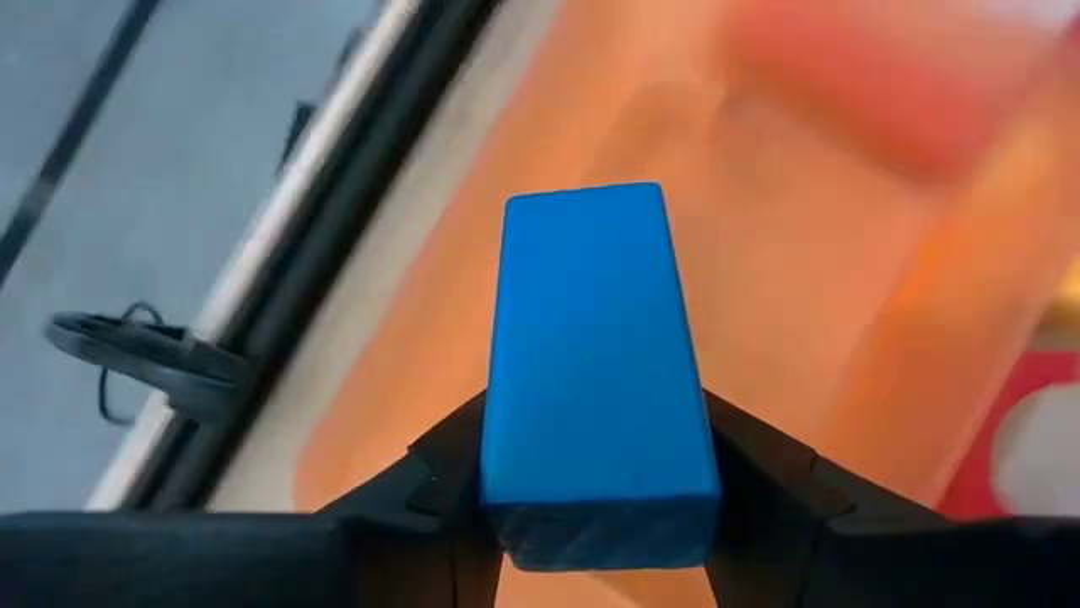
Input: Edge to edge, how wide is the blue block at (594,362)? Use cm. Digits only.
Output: 3.0
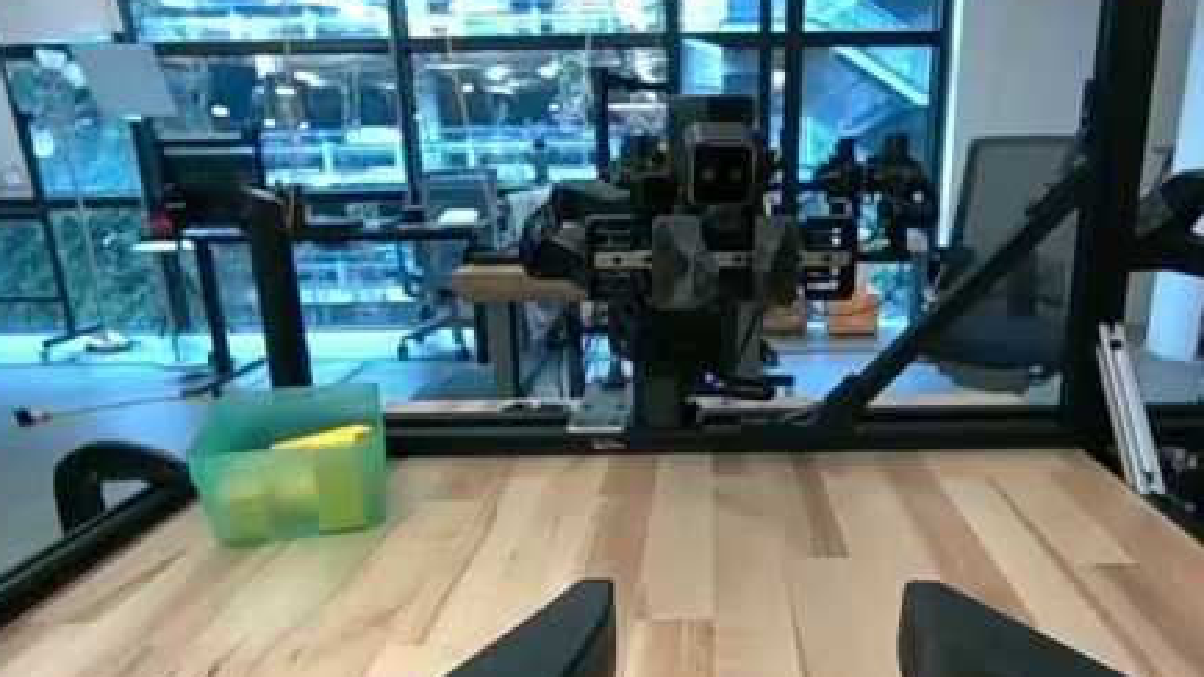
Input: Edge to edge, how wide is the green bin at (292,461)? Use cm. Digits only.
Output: 11.4
